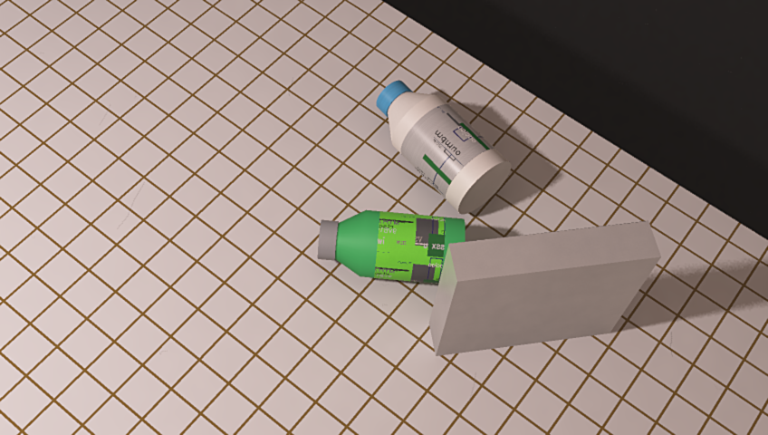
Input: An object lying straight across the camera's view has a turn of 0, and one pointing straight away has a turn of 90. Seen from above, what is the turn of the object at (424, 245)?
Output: approx. 4 degrees
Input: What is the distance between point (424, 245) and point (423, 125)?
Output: approx. 105 millimetres
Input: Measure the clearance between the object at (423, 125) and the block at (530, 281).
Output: approx. 81 millimetres
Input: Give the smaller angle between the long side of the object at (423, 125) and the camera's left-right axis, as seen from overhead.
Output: approx. 50 degrees
